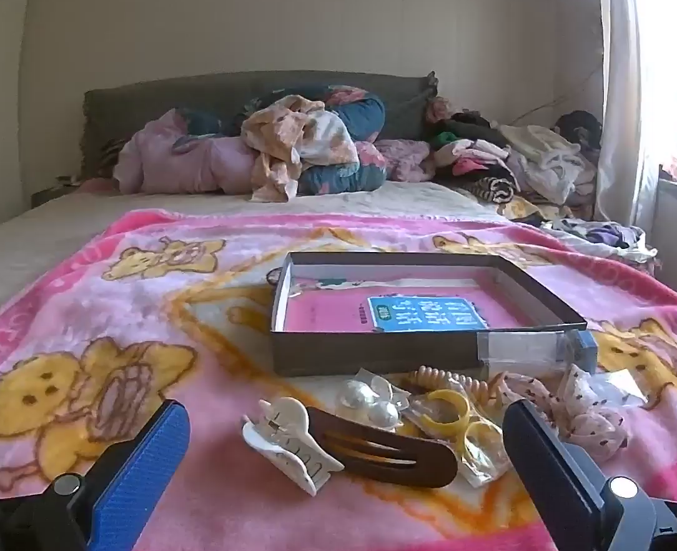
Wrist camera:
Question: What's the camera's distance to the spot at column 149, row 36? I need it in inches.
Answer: About 75.8 inches.

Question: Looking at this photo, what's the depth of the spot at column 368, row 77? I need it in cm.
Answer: 210.6 centimetres.

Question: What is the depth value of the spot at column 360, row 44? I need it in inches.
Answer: I'd estimate 82.9 inches.

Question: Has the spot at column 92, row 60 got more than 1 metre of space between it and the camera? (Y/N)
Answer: Y

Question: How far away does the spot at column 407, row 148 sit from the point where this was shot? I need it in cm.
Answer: I'd estimate 185.9 centimetres.

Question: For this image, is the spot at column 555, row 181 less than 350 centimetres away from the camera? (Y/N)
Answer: Y

